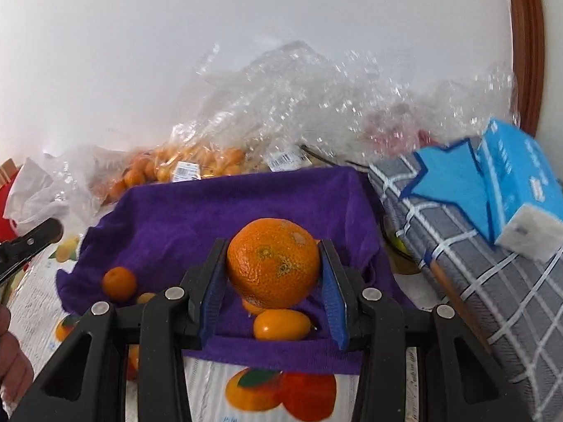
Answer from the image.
the orange located at (273, 262) grip opening:
0.039 m
the purple towel located at (161, 231) depth estimate:
0.310 m
the orange located at (273, 262) camera distance:
0.097 m
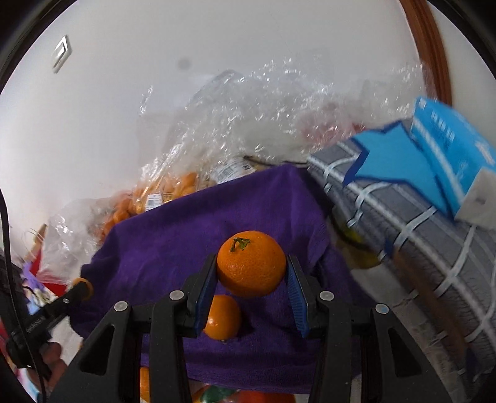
the larger orange located at (250, 259) grip opening:
0.038 m
the larger orange located at (250, 259) depth estimate:
0.099 m
the purple towel camera distance:
0.235 m
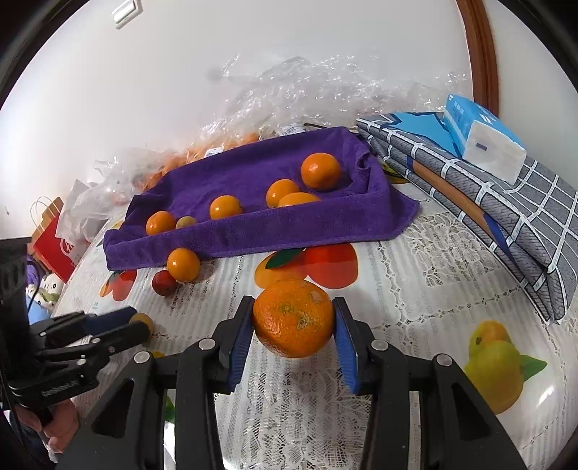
the oval orange fruit located at (293, 317) grip opening:
0.039 m
the oval orange fruit located at (293, 317) depth estimate:
0.097 m
